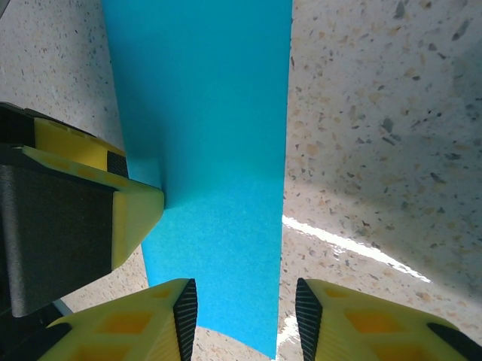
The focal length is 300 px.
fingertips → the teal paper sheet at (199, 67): 9.6 cm
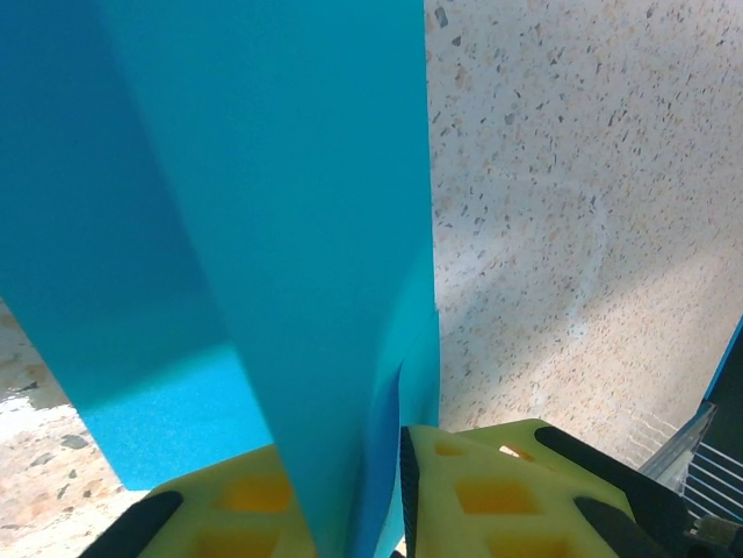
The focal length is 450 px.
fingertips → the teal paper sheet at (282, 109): 7.0 cm
